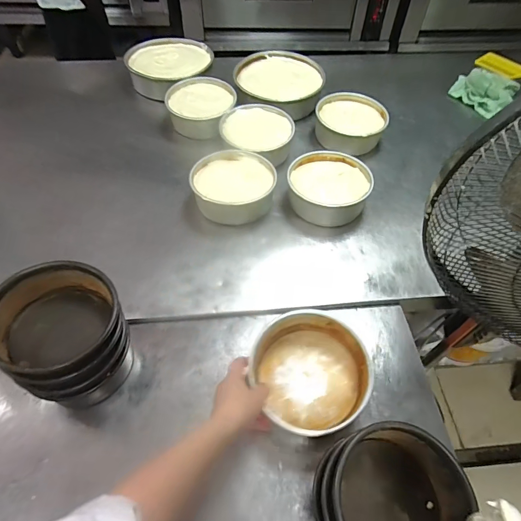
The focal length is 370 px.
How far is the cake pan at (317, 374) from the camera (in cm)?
59.8
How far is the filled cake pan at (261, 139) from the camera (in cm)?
95.3
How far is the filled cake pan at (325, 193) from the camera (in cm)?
83.8
